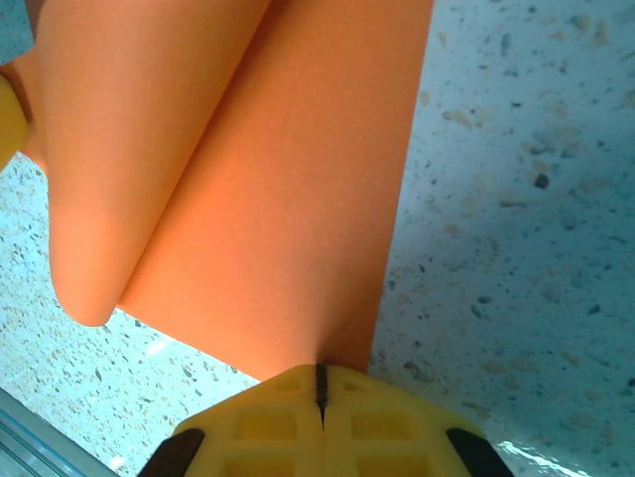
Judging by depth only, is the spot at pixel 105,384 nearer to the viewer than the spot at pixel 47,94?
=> no
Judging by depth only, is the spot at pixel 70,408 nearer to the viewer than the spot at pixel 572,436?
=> no
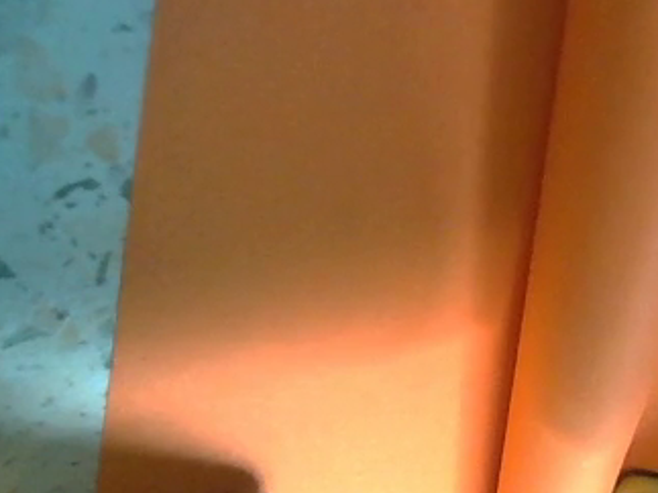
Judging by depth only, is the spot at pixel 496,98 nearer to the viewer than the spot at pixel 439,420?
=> yes
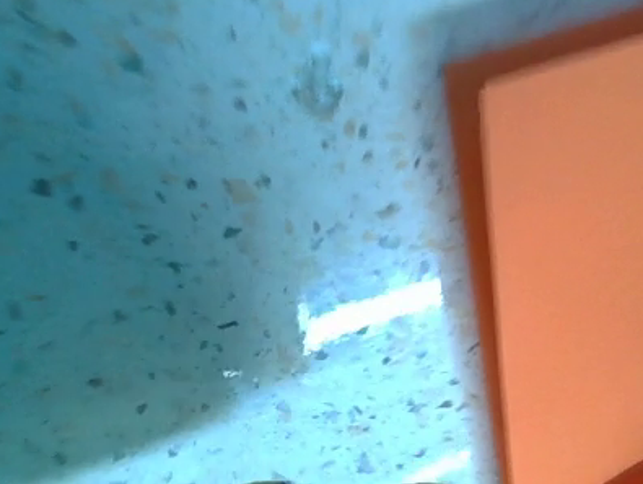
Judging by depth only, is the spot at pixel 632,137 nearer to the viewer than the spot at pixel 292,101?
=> no
